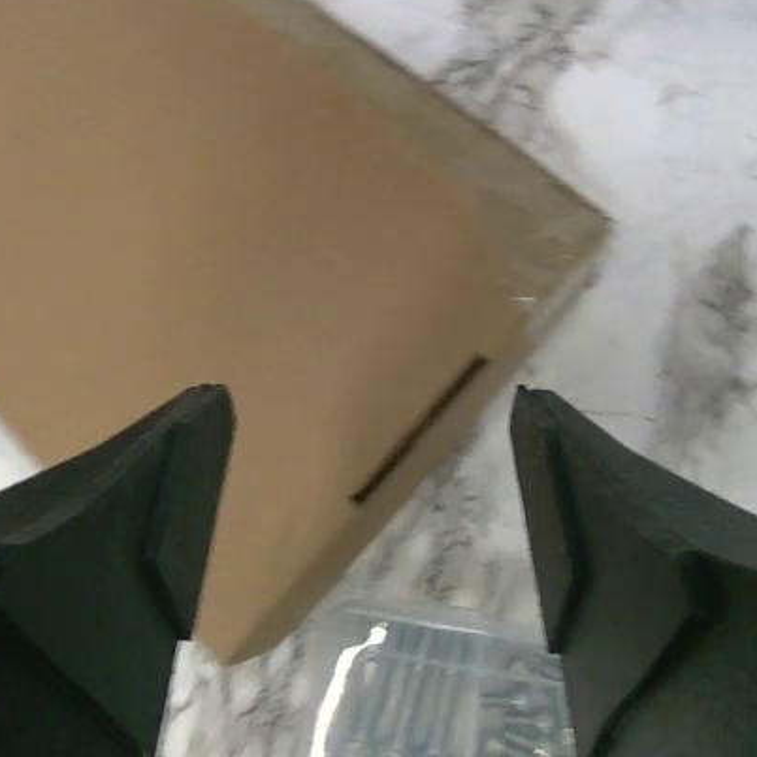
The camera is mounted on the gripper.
**Is the box at pixel (130, 181) right of the gripper or left of it?**
Left!

**depth from camera for the box at pixel (130, 181)
(in mm)**
Its depth is about 261 millimetres.

